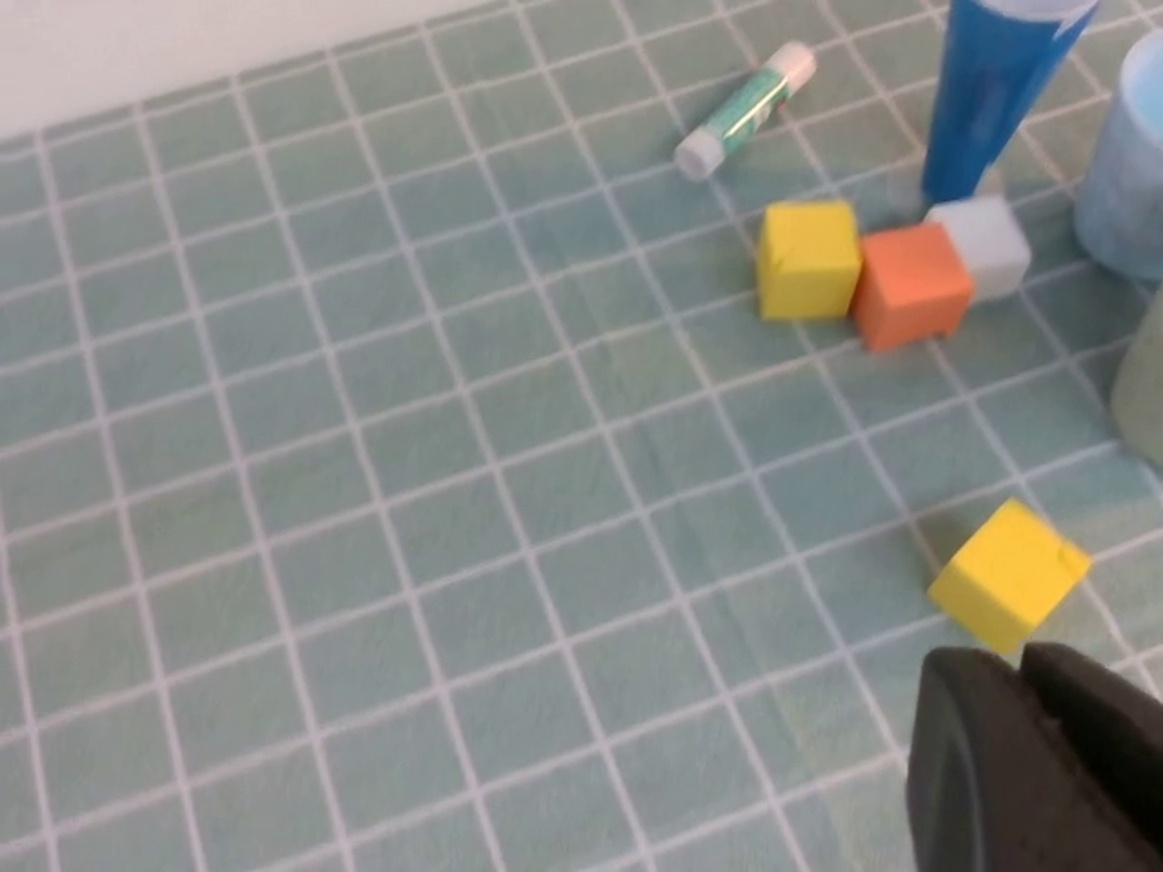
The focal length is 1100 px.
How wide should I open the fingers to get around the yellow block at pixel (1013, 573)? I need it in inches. 2.0 in
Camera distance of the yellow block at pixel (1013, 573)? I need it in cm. 39.0 cm
